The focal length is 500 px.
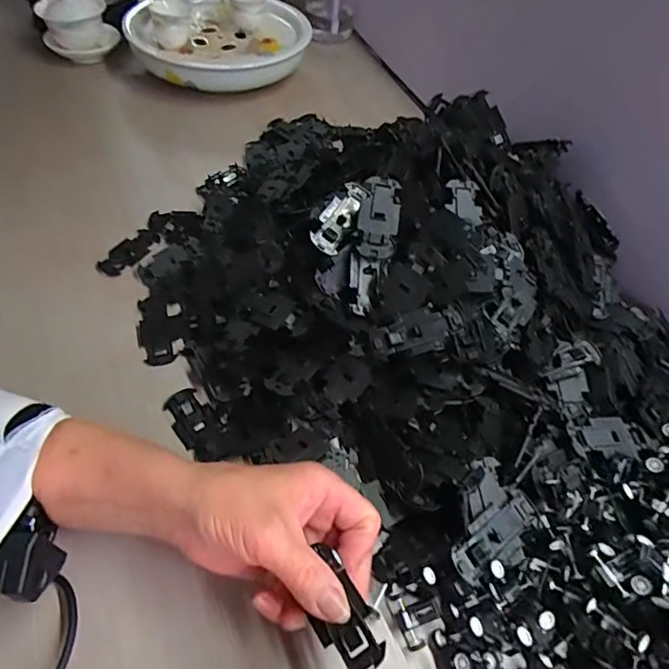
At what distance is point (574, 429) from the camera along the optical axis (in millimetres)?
364

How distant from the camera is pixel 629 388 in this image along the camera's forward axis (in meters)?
0.381

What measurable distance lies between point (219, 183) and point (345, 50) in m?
0.339

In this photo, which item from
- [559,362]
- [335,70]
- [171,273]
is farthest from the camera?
[335,70]

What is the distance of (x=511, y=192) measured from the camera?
401 mm

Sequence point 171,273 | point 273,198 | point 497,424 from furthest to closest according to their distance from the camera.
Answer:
point 273,198 > point 171,273 > point 497,424

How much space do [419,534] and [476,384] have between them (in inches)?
4.22

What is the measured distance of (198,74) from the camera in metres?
0.601

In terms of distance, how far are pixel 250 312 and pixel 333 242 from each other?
8.4cm

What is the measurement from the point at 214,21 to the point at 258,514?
0.707m

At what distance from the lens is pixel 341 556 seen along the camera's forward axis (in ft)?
0.962

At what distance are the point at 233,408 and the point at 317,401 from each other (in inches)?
2.55

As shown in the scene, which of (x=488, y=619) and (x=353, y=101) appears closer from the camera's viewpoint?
(x=488, y=619)

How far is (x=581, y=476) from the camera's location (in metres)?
0.352

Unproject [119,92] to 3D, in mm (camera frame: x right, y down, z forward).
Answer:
(-299, -338, 674)

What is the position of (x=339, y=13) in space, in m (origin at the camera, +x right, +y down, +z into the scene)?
(0.008, -0.495, 0.756)

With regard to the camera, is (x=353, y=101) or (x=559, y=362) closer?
(x=559, y=362)

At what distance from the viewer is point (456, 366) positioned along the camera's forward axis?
0.376 meters

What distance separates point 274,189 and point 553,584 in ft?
1.326

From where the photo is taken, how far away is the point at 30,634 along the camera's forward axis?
0.294m

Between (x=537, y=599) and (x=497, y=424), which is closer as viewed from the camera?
(x=537, y=599)

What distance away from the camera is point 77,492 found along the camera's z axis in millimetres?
288

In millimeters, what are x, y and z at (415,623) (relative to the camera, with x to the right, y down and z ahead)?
(48, 172, 313)
